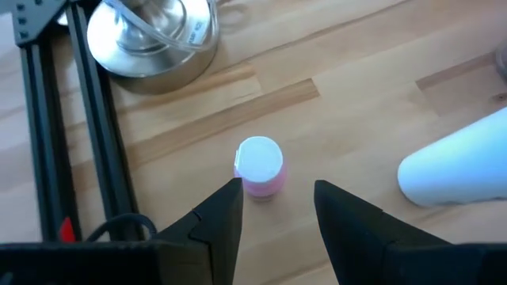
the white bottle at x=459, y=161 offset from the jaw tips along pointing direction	46mm
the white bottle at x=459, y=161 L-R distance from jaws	114mm right
